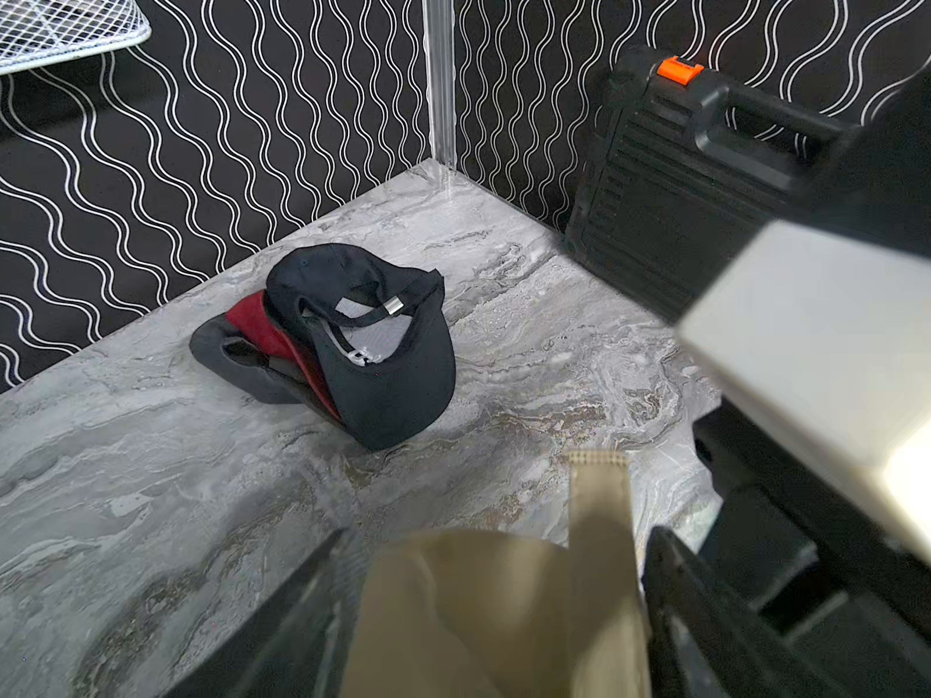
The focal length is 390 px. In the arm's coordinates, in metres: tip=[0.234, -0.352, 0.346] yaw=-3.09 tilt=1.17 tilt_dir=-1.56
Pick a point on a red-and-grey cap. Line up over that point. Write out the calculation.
Red-and-grey cap: pixel (239, 337)
Spot straight below the gripper: (469, 643)
Error right in the picture ≈ -0.260 m
Error up in the picture ≈ 0.238 m
Picture right, in the arm's axes = (cos(yaw), sin(yaw)) = (cos(-3.09), sin(-3.09)) = (-0.999, -0.052)
Picture up, in the arm's axes = (-sin(yaw), cos(yaw)) = (0.052, -0.999)
Move = error right · picture right + error up · picture up = -0.260 · (-0.999, -0.052) + 0.238 · (0.052, -0.999) = (0.272, -0.224) m
Goal = tip + move = (0.234, -0.352) + (0.272, -0.224) = (0.506, -0.576) m
Length of the move = √(0.272² + (-0.224)²) = 0.352 m
Lined up before moving (within 0.02 m)? 0.352 ≥ 0.02, so no
